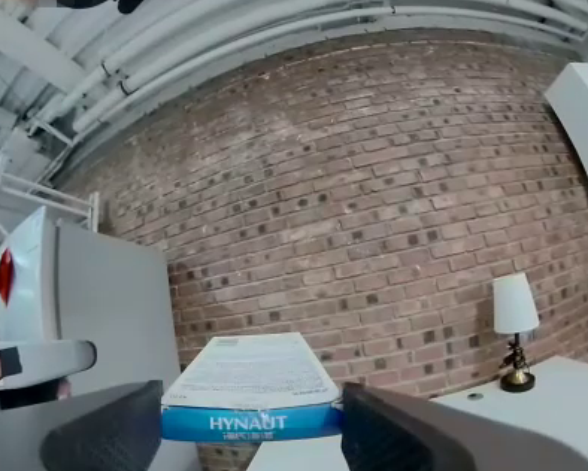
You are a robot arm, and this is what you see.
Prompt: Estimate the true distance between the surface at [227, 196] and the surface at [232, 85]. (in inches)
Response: 27.1

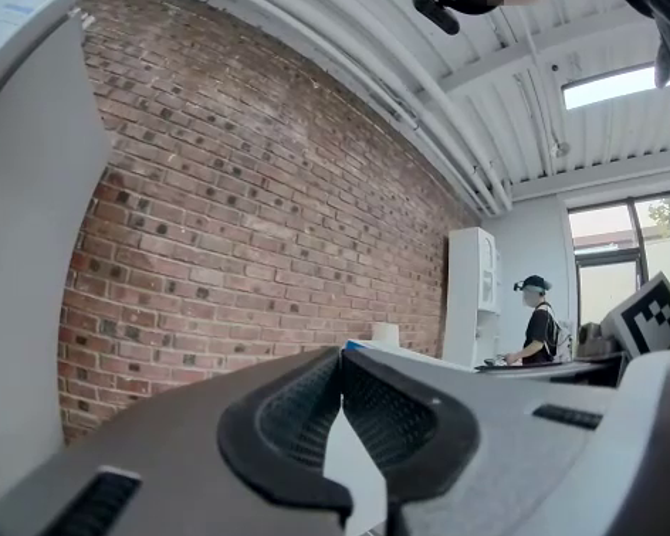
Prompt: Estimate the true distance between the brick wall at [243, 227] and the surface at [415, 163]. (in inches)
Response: 56.6

